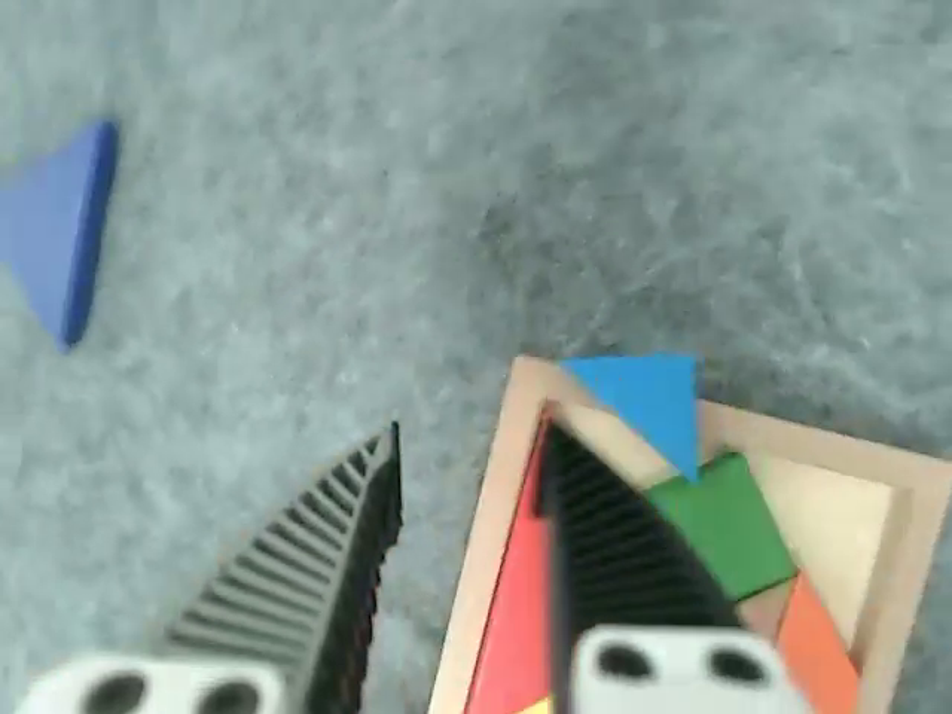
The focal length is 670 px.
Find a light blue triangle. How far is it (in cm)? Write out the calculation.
Position in the image: (647, 397)
Endpoints: (626, 421), (684, 354)
Span in the image = √((684 - 626)² + (421 - 354)²) = 89 px
Real span ≈ 2.3 cm
Depth = focal length · real span / span in the image = 670 · 2.3 / 89 = 17.3 cm
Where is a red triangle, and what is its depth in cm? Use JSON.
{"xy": [513, 597], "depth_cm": 19.0}
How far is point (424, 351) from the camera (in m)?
0.197
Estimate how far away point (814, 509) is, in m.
0.191
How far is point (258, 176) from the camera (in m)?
0.197
